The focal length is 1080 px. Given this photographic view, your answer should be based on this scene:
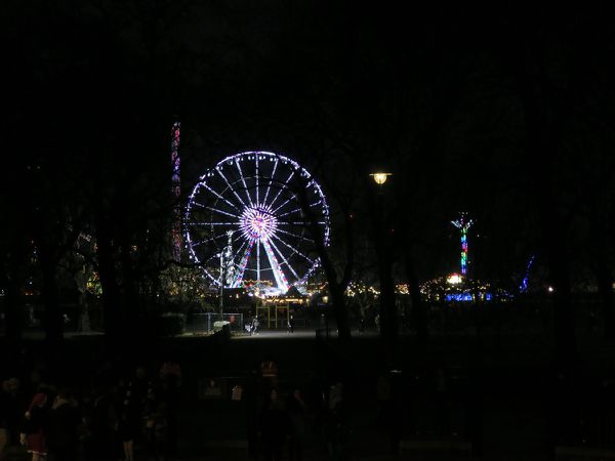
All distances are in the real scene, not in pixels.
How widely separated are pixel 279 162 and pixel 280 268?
26.2 meters

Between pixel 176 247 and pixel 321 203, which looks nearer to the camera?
pixel 176 247

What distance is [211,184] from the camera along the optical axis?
5984 cm

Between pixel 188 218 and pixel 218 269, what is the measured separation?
31.1 meters

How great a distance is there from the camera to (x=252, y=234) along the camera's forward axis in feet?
209

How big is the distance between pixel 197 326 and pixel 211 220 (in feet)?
78.4

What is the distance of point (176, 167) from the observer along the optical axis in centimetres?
3206

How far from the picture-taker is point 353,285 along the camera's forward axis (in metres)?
74.2

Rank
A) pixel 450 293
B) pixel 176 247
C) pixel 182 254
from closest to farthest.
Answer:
pixel 176 247
pixel 182 254
pixel 450 293

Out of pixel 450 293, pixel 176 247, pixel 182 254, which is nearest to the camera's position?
pixel 176 247

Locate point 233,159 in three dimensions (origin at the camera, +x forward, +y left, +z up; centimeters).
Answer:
(6038, 416, 399)

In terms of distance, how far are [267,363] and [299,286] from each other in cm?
5756

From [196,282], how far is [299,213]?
1022 cm

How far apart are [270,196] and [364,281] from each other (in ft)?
41.4

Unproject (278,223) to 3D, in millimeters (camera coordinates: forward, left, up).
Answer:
(64688, 1752, 400)

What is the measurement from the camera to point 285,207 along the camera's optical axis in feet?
217

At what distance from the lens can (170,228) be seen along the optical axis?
33.3 metres

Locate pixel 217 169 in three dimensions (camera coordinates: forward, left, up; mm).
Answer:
(54875, 4563, 3103)

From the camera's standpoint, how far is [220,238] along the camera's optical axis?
41781 mm

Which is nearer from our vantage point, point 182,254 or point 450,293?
point 182,254

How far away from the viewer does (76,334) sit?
6775 centimetres

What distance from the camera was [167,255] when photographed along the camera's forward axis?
4884 cm
